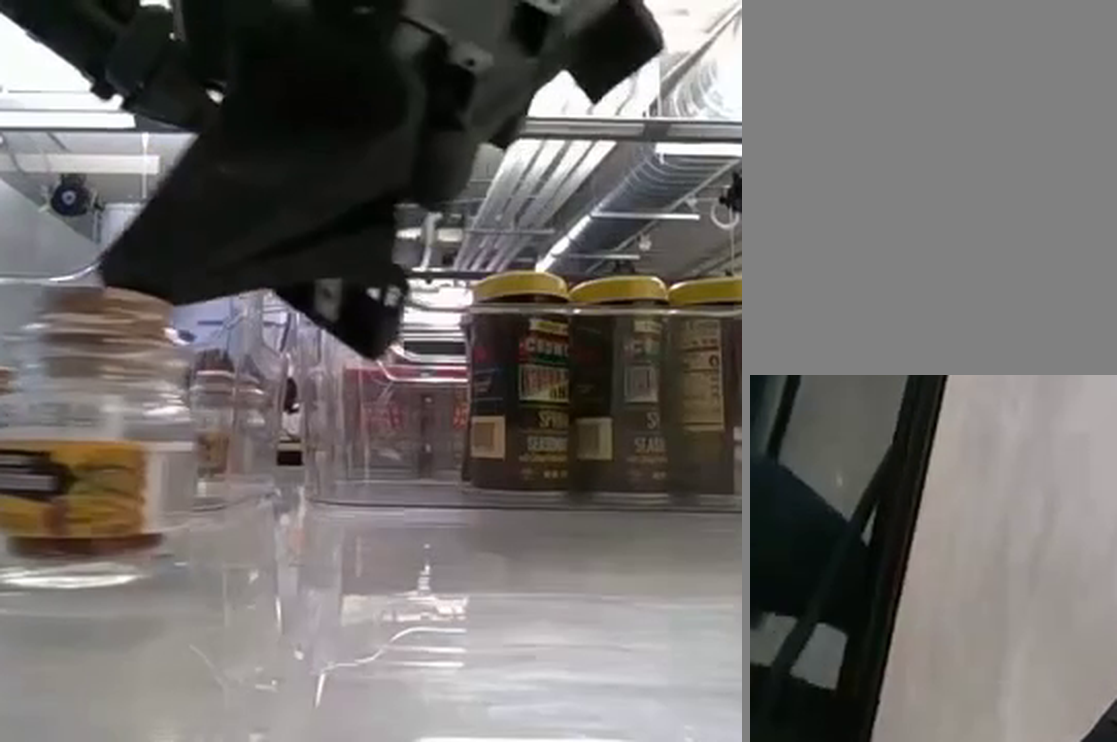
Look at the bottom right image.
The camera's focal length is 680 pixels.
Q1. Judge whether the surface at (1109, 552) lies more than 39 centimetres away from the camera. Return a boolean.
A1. false

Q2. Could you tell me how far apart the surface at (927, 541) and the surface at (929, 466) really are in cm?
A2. approximately 2.8 centimetres

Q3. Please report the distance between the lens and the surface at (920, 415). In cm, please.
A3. approximately 25.2 centimetres

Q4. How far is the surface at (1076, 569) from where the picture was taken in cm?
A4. approximately 18.8 centimetres

